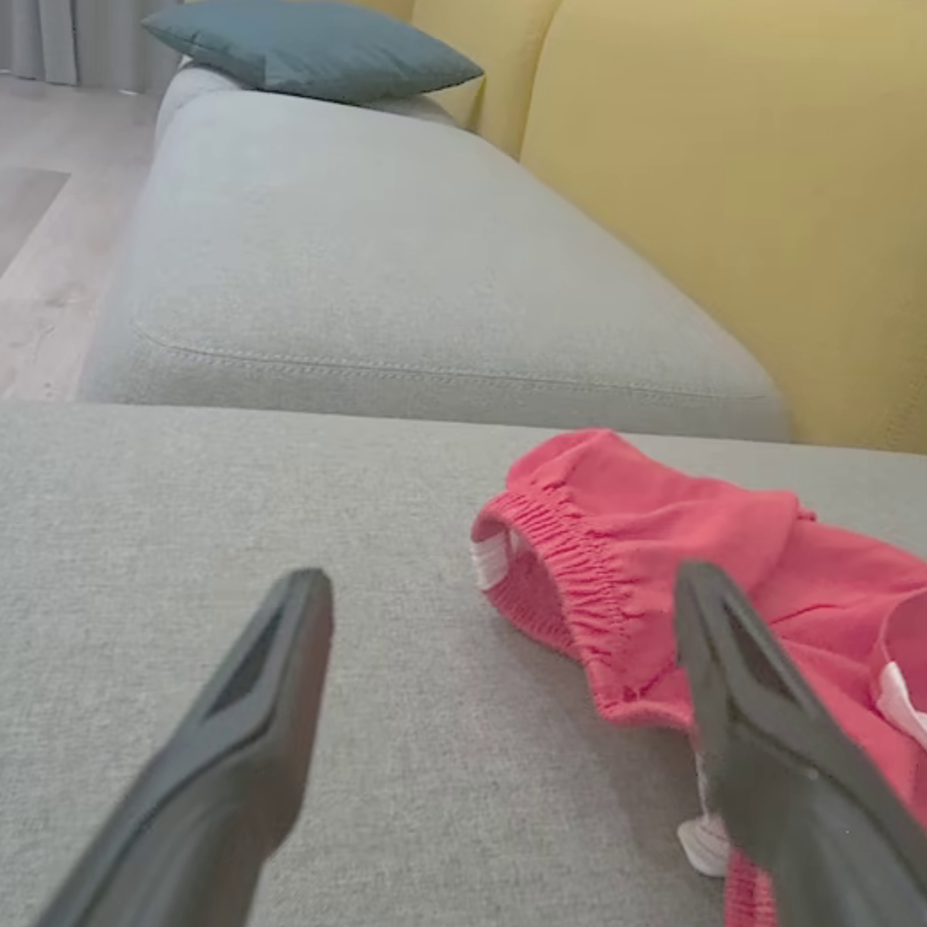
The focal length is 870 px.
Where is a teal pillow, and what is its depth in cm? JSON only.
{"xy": [311, 47], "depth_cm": 151.8}
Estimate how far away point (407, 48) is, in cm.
162.0
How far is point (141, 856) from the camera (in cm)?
6.6
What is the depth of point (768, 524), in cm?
27.9
